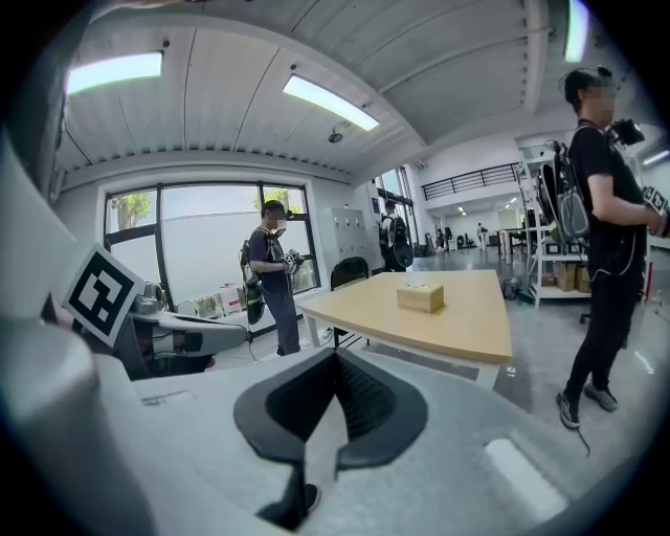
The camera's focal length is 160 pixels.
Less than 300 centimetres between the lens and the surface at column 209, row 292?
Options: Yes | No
Yes

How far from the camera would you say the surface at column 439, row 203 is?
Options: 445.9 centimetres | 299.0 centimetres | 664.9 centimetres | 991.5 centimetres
445.9 centimetres

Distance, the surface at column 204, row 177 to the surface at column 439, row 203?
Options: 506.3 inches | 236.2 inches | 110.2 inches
236.2 inches

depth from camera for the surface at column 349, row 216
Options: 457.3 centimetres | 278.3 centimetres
278.3 centimetres

